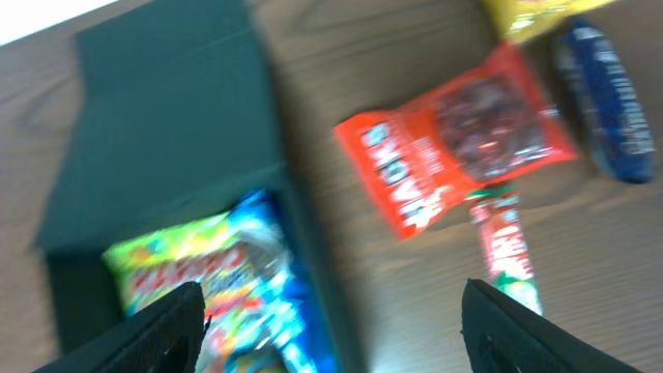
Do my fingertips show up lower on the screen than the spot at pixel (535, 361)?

No.

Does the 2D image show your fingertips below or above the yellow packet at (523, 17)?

Below.

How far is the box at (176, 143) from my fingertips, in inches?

8.8 inches.

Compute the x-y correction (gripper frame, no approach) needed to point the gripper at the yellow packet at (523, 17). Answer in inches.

6.4 inches right / 3.3 inches up.

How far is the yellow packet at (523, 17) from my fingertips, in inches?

12.0 inches.

